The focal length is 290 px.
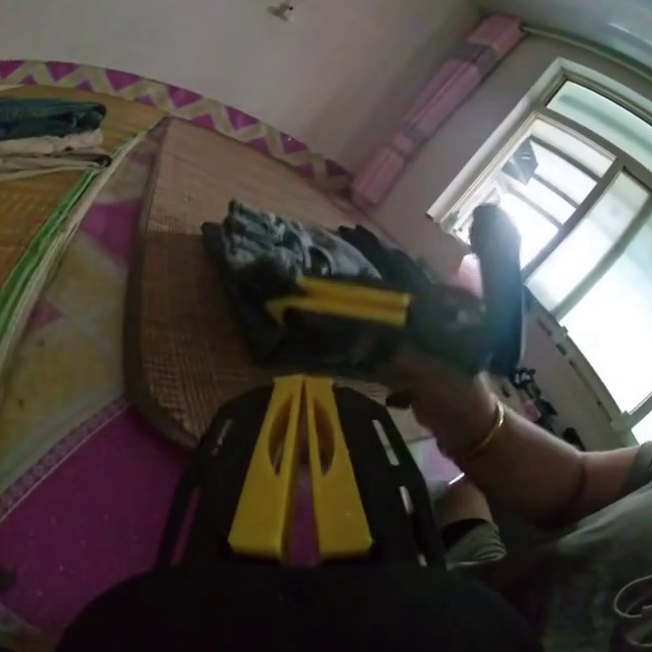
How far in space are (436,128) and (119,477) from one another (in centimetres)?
329.3

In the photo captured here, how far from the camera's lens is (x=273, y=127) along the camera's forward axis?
7.682 ft

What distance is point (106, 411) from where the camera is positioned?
0.698ft

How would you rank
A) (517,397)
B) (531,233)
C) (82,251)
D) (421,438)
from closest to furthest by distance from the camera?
(82,251) < (421,438) < (517,397) < (531,233)

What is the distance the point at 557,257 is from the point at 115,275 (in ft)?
8.76

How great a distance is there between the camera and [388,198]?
276.1cm

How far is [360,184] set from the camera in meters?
2.78

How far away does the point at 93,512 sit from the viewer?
0.14 metres

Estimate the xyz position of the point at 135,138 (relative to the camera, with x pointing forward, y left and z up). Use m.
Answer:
(0.811, 0.672, 0.722)

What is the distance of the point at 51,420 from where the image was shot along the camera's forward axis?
6.75 inches

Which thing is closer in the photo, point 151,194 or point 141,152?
point 151,194

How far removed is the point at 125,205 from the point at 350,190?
2878 millimetres

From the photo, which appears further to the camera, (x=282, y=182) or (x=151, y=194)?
(x=282, y=182)

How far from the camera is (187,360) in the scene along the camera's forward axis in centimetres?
30.0

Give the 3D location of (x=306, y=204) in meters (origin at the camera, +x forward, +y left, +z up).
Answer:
(1.425, 0.095, 0.619)

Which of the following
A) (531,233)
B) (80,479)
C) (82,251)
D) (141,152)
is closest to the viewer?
(80,479)

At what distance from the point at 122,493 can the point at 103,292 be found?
0.26 metres

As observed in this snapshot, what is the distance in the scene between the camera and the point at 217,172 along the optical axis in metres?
1.00

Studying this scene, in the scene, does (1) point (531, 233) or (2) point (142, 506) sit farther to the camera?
(1) point (531, 233)

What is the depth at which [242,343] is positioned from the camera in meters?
0.38

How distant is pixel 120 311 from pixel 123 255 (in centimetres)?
13.3

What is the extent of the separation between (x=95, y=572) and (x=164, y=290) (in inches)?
13.27

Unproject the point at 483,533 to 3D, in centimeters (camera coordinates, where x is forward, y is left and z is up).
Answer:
(65.0, -49.4, -60.1)
